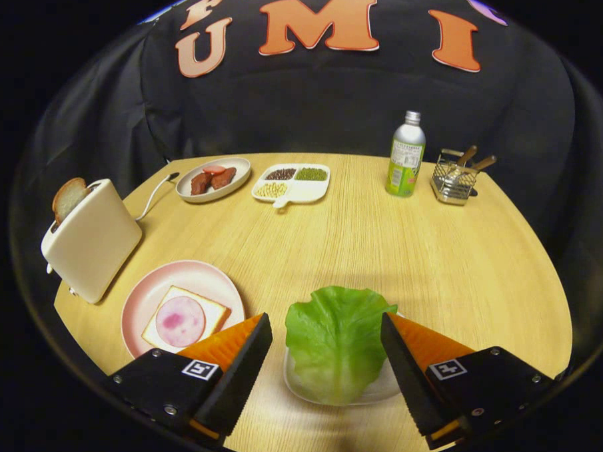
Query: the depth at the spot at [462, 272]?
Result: The camera is 0.248 m from the spot at [462, 272].
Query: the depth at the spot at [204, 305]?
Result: The camera is 0.236 m from the spot at [204, 305].
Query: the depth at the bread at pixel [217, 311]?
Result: The camera is 0.231 m from the bread at pixel [217, 311].
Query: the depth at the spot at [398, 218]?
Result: The camera is 0.354 m from the spot at [398, 218].
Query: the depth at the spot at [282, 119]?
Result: The camera is 0.660 m from the spot at [282, 119].
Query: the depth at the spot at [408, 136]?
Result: The camera is 0.293 m from the spot at [408, 136].
